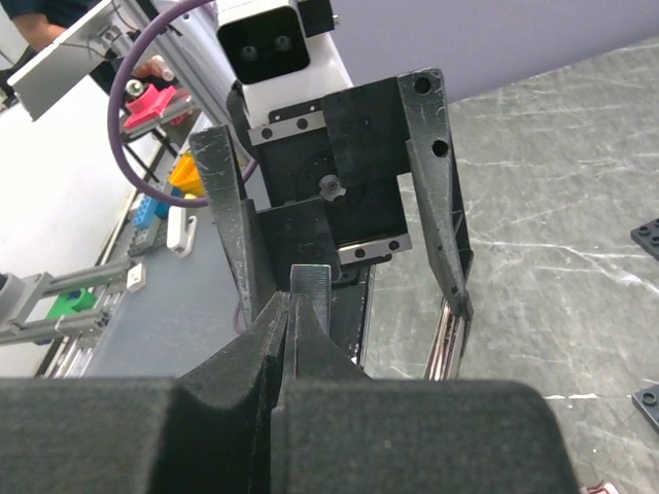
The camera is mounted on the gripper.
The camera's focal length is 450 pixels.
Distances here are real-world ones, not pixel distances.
| point-to-point distance the spot at pixel (614, 417)–the spot at pixel (187, 297) | 586mm |
| the spot at pixel (187, 297) range from camera | 724mm |
| the spot at pixel (639, 364) camera depth | 379mm |
| d(the spot at pixel (25, 91), the spot at pixel (390, 360)) | 849mm |
| camera depth of the spot at pixel (616, 294) | 424mm |
